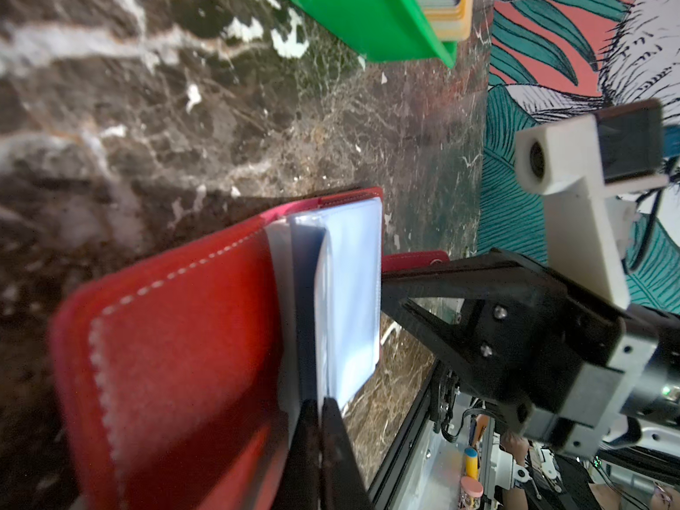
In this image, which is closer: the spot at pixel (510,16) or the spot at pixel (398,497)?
the spot at pixel (398,497)
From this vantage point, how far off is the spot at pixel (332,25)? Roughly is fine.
4 in
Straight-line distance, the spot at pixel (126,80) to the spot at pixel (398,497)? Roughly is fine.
13 in
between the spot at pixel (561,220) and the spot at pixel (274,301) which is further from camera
the spot at pixel (561,220)
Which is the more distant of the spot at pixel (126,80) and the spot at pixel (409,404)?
the spot at pixel (409,404)
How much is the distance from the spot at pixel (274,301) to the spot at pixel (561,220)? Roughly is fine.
6 in
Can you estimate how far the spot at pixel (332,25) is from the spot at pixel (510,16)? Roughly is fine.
26 in
